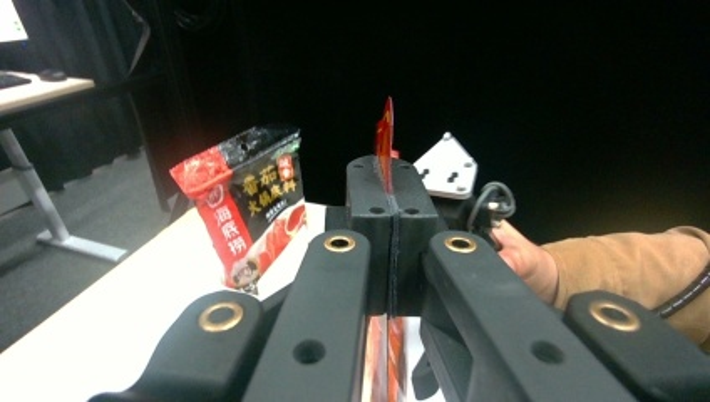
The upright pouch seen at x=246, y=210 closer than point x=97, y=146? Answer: Yes.
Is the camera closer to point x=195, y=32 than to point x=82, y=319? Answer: No.
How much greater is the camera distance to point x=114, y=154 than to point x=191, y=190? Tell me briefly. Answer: 195.0 centimeters.
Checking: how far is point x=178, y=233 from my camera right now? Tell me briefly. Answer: Looks like 61.1 centimeters.
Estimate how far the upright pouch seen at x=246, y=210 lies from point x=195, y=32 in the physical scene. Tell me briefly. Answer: Around 116.1 centimeters, point to point.
